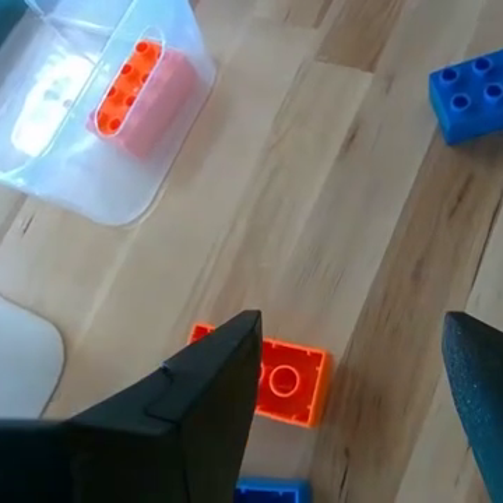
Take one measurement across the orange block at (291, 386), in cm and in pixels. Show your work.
True span: about 3.2 cm
Edges: (286, 422), (299, 346)
Span in pixels = sqrt((299 - 286)^2 + (422 - 346)^2) = 77 px
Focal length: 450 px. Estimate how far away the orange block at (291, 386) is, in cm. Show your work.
Depth = focal length * true span / span in pixels = 450 * 3.2 / 77 = 18.7 cm
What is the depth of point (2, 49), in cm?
32.3
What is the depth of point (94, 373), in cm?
23.6
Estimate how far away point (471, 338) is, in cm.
9.1
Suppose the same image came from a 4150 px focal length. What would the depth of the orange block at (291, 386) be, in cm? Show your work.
Depth = focal length * true span / span in pixels = 4150 * 3.2 / 77 = 172.5 cm
